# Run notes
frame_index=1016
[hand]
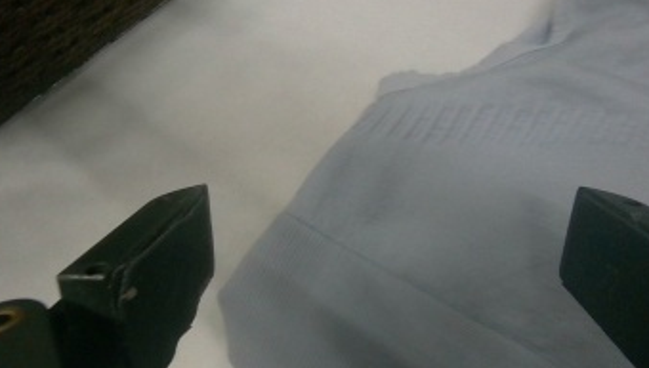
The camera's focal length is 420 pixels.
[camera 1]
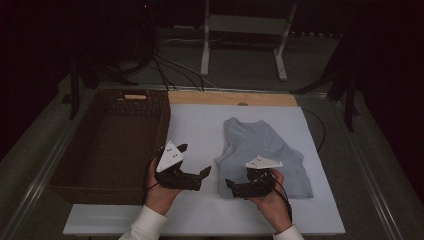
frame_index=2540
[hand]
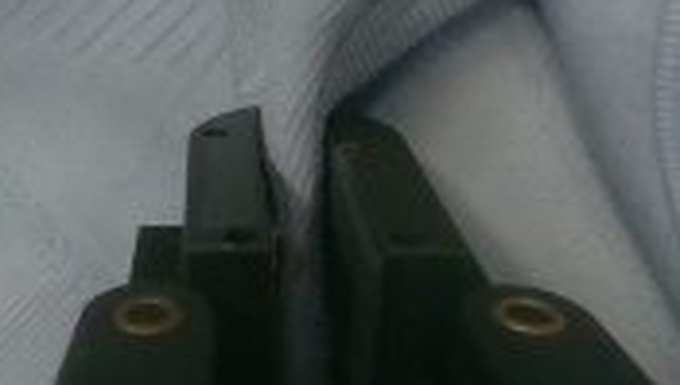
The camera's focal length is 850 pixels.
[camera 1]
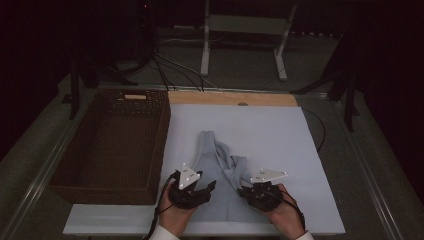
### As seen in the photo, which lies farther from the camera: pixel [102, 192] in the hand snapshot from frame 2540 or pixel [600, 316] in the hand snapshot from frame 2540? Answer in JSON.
{"value": "pixel [102, 192] in the hand snapshot from frame 2540"}

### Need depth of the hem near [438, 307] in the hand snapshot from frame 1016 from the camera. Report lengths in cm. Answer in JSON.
{"value_cm": 10.9}

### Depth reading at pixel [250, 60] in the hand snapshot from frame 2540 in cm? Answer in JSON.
{"value_cm": 11.8}

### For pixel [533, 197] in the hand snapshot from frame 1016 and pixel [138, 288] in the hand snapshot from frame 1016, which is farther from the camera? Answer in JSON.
{"value": "pixel [533, 197] in the hand snapshot from frame 1016"}

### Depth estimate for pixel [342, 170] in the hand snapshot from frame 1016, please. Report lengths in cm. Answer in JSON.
{"value_cm": 14.9}

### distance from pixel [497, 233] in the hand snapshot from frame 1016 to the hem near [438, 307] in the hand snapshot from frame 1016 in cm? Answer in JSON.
{"value_cm": 3.2}

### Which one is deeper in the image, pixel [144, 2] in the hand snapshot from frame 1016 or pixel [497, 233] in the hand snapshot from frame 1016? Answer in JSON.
{"value": "pixel [144, 2] in the hand snapshot from frame 1016"}

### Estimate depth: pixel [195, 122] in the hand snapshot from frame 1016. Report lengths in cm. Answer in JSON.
{"value_cm": 22.4}

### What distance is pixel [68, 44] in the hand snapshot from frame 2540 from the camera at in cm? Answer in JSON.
{"value_cm": 14.3}

